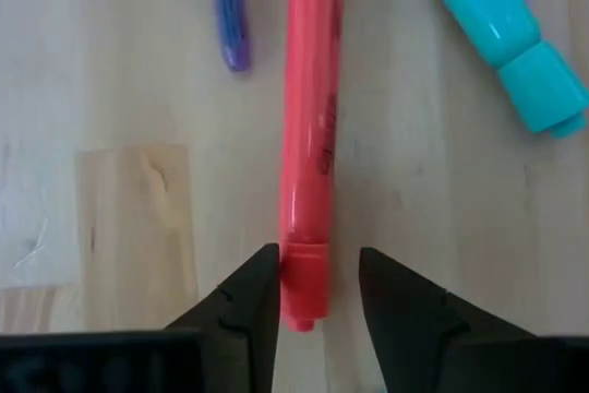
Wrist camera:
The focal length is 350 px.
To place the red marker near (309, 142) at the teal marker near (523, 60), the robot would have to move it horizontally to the right in the image.
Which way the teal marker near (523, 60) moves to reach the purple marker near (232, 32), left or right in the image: left.
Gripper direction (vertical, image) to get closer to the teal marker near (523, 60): up.
